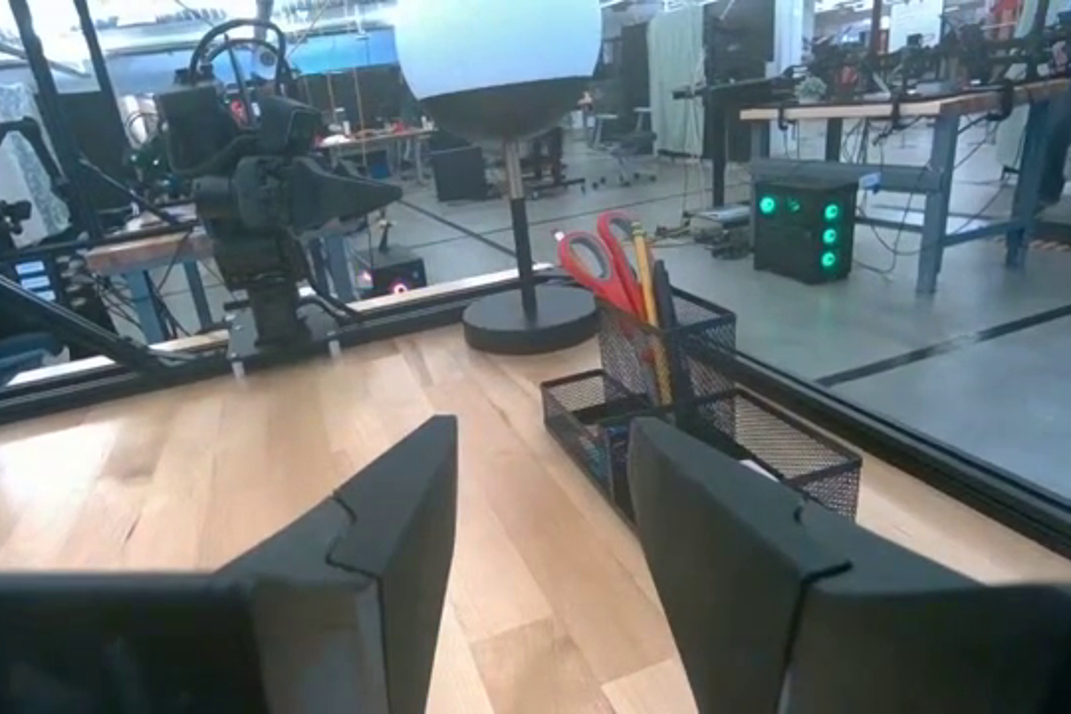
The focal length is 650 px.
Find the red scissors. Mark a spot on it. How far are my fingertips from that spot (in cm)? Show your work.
Where the fingertips would meet: at (544, 468), depth ≈ 10.9 cm
Red scissors: at (607, 278), depth ≈ 47.4 cm
Forward = object depth - fingertip depth = 47.4 - 10.9 = 36.5 cm
Right of the fingertips ≈ 8.2 cm
Down from the fingertips ≈ -7.7 cm
Distance = sqrt(forward^2 + right^2 + down^2) = sqrt(36.5^2 + 8.2^2 + (-7.7)^2) = 38.2 cm
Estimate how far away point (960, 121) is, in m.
2.646
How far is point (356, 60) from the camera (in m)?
3.719
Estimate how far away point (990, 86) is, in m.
2.627
